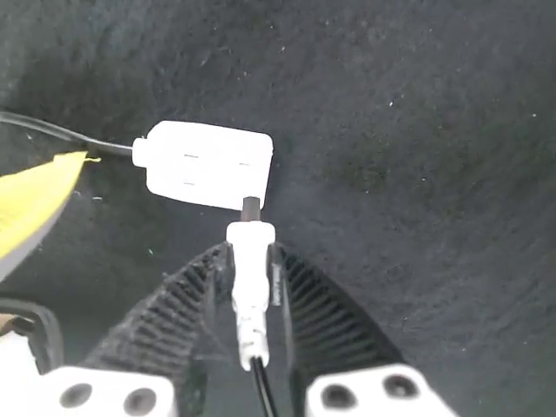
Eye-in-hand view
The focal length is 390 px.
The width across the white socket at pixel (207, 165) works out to 3.4 cm.
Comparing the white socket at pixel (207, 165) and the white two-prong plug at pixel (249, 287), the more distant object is the white socket.
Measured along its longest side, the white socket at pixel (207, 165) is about 5.7 cm.
